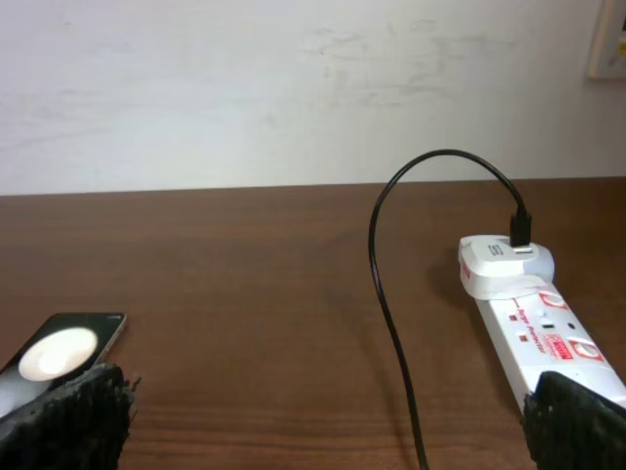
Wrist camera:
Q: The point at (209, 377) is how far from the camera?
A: Around 0.32 metres.
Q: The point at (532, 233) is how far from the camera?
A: Around 0.47 metres.
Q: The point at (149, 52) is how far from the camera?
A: Around 0.56 metres.
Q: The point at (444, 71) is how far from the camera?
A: Around 0.55 metres.
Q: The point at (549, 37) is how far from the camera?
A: Around 0.52 metres.
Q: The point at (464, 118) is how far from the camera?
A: Around 0.57 metres.
